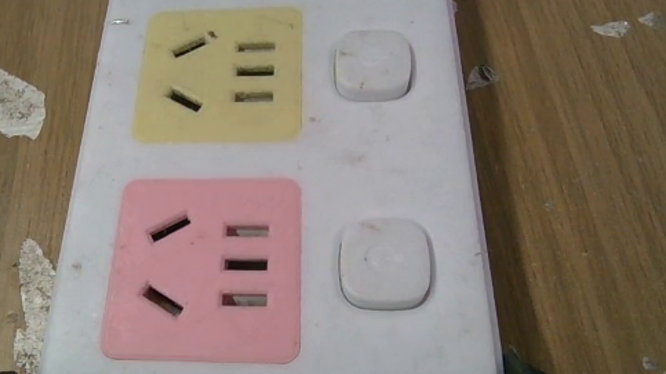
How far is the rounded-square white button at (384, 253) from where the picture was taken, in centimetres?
9.2
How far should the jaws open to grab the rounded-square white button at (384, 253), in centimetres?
1.5
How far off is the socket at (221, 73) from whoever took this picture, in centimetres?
11.1
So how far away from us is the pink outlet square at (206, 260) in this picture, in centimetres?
9.5
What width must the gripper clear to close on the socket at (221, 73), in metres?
0.033
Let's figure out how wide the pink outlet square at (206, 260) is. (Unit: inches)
1.3
